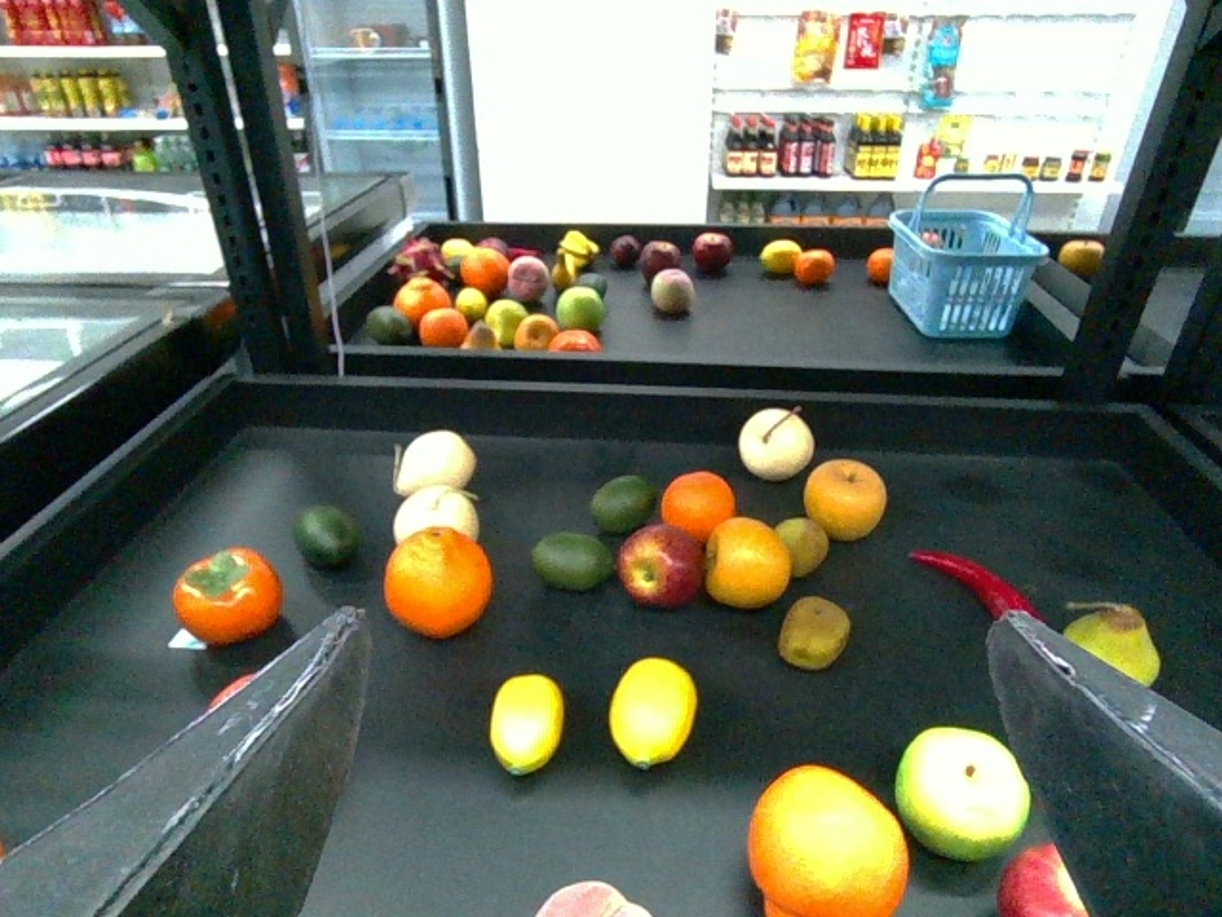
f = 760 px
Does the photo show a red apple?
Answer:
yep
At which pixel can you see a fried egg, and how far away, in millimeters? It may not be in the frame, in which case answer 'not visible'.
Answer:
not visible
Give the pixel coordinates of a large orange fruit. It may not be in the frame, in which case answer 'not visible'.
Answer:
(825, 845)
